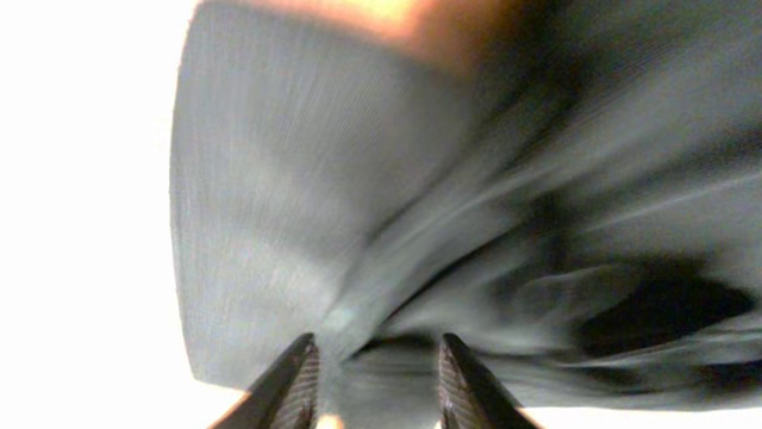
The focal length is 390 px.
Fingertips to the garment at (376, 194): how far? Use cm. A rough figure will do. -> roughly 4cm
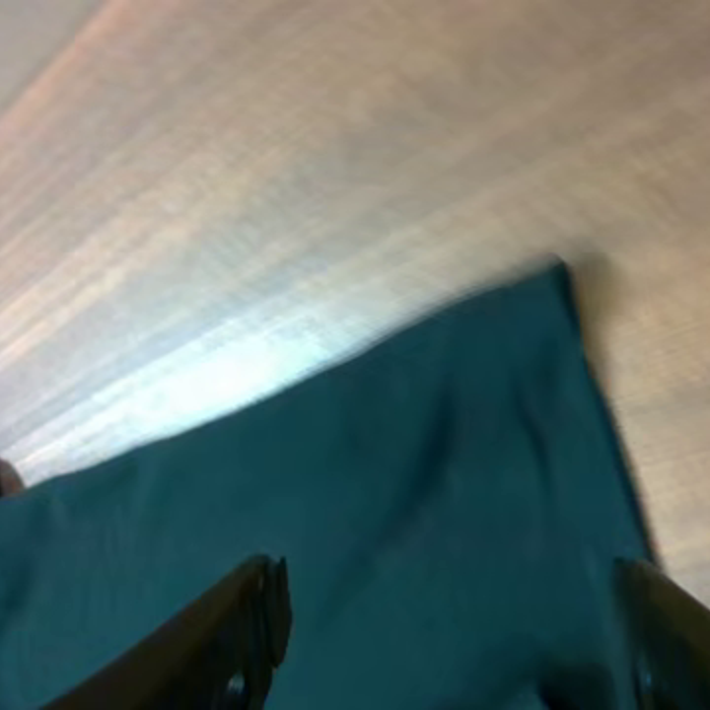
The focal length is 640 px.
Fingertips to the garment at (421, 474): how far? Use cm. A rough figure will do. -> roughly 15cm
